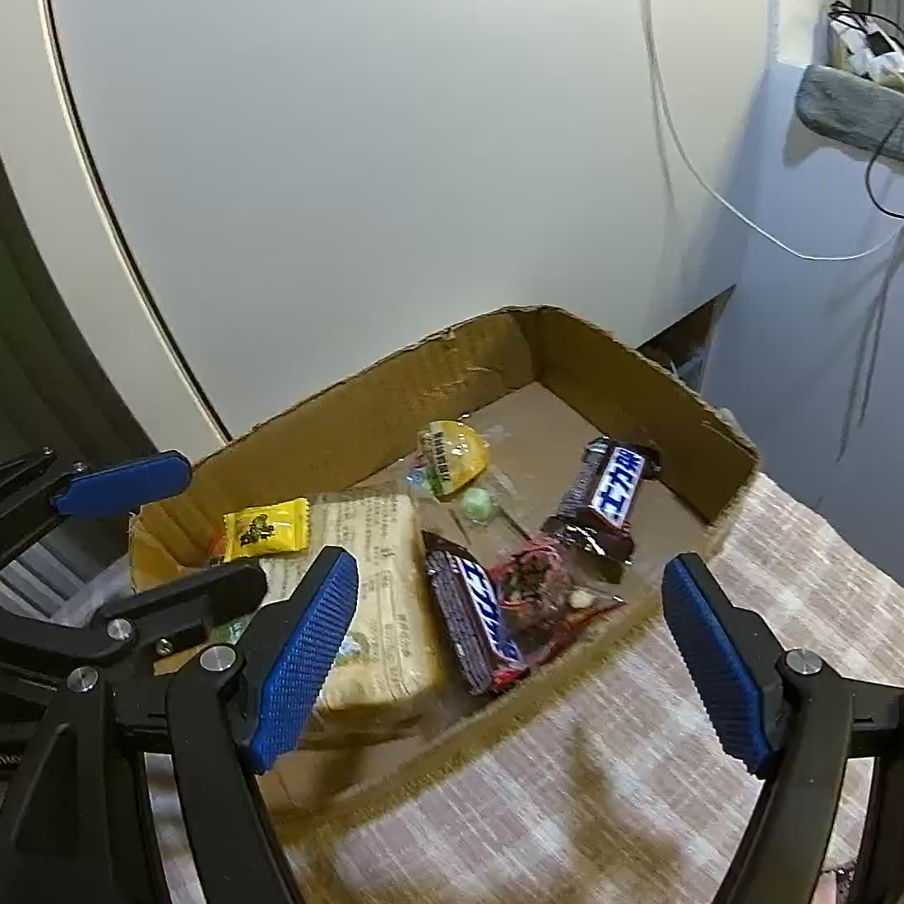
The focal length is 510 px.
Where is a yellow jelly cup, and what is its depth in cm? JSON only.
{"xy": [452, 456], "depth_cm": 25.6}
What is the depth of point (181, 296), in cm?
21.7
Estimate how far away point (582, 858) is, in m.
0.14
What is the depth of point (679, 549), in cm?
22.7
